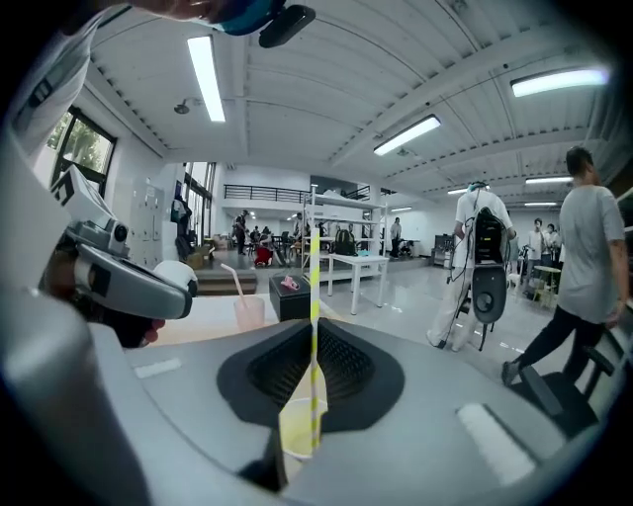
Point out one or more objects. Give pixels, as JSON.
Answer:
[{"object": "round pale yellow cup", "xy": [296, 427]}, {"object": "thin yellow-and-white striped straw", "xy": [315, 268]}]

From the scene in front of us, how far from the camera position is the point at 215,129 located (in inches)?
77.27

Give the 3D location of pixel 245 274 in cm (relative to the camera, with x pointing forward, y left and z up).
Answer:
(296.9, 150.0, -52.1)

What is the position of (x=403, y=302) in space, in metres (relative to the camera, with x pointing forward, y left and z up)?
(2.193, -1.407, -0.876)

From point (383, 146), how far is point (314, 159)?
1800 millimetres

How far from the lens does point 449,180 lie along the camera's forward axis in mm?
3300

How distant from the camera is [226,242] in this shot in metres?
6.66

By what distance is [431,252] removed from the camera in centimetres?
457.1

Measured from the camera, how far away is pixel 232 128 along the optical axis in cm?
204.5

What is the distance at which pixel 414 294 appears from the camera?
249.4cm

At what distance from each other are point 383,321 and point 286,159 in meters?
3.67

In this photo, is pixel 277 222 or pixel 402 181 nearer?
pixel 402 181

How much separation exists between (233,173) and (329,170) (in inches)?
171.39

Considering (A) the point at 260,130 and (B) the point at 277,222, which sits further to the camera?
(B) the point at 277,222

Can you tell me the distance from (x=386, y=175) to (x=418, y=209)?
2.08m

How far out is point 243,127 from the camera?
6.028 feet

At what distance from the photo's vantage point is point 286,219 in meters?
5.97

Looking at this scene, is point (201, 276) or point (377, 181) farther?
point (377, 181)
